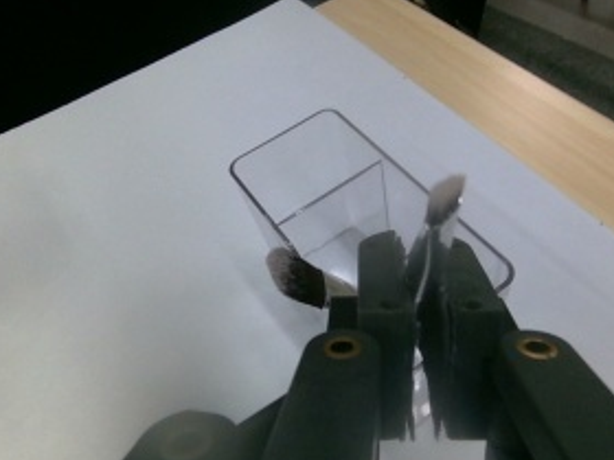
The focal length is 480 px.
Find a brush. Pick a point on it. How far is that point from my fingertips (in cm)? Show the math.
Where the fingertips would meet: at (405, 269), depth ≈ 11.2 cm
Brush: at (305, 283), depth ≈ 16.8 cm
Ahead = object depth − fingertip depth = 16.8 − 11.2 = 5.6 cm
Right of the fingertips ≈ -3.1 cm
Down from the fingertips ≈ 0.8 cm
Distance = √(ahead² + right² + down²) = √(5.6² + (-3.1)² + 0.8²) = 6.5 cm
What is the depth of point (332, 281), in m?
0.182
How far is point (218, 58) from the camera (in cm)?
44.4
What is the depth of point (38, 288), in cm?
31.9
